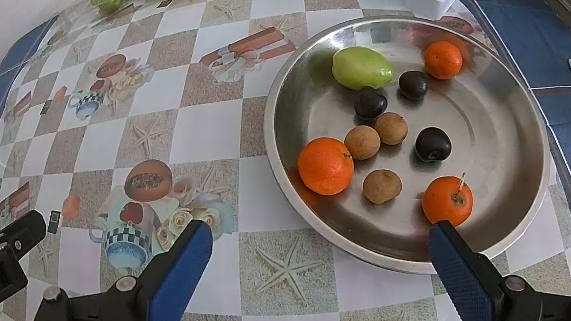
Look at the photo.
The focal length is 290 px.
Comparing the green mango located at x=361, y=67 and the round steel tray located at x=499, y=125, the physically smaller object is the green mango.
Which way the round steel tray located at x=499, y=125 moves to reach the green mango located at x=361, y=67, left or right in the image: left.
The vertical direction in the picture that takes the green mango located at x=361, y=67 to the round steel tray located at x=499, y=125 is down.
